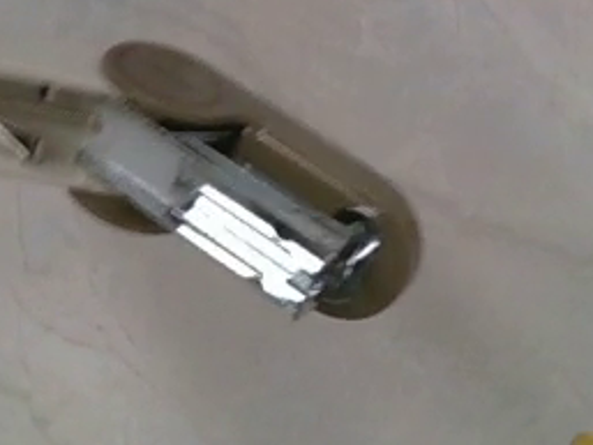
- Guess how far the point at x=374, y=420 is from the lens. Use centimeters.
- roughly 32.6 cm
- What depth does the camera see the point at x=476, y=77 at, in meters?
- roughly 0.453 m
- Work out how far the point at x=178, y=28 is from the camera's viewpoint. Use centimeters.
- roughly 44.2 cm
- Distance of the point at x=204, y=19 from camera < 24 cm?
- no
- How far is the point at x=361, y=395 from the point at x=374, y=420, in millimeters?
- roughly 10 mm
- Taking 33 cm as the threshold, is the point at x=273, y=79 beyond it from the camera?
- yes
